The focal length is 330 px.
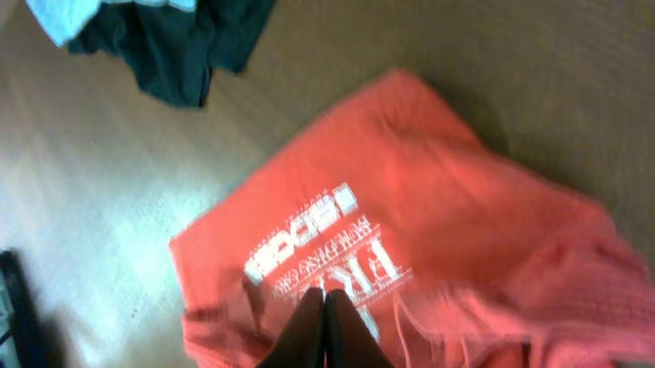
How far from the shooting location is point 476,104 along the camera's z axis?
0.214 meters

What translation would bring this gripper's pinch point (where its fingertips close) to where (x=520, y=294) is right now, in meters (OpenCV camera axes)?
(0.087, 0.015, 0.051)

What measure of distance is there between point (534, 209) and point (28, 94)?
609 mm

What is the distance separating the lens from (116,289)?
0.317 m

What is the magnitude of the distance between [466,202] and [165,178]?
26.9 cm

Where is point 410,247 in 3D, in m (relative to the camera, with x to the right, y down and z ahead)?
(0.047, 0.036, 0.183)

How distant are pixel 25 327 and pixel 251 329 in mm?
311

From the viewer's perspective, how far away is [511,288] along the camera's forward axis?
0.149 metres

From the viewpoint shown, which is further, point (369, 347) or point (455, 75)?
point (455, 75)

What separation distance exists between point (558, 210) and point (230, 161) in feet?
0.773

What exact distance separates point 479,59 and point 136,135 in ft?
1.076

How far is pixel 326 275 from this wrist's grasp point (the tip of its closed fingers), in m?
0.110

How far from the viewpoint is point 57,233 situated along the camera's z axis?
0.370 meters

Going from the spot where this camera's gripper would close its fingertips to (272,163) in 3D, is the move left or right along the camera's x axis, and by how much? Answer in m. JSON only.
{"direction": "left", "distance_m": 0.036}

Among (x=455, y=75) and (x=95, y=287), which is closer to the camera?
(x=455, y=75)

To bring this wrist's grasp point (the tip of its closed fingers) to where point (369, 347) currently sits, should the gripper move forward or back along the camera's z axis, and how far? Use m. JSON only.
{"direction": "back", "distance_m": 0.034}

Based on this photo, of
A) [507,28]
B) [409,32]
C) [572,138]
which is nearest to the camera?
[572,138]

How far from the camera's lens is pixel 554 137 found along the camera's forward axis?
0.633 feet

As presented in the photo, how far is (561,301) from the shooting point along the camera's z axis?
13.9 cm

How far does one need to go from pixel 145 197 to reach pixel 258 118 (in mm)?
143

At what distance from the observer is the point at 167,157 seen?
0.321 metres

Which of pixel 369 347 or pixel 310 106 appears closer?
pixel 369 347

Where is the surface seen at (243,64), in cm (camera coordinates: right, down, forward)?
(-7.5, -10.8, 30.3)

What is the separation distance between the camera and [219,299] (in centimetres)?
23.6

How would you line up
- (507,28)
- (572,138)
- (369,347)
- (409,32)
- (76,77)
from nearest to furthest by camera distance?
(369,347)
(572,138)
(507,28)
(409,32)
(76,77)

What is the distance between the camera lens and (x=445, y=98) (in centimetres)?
22.3

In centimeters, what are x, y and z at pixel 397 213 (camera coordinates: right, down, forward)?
(4.1, 1.7, 18.9)
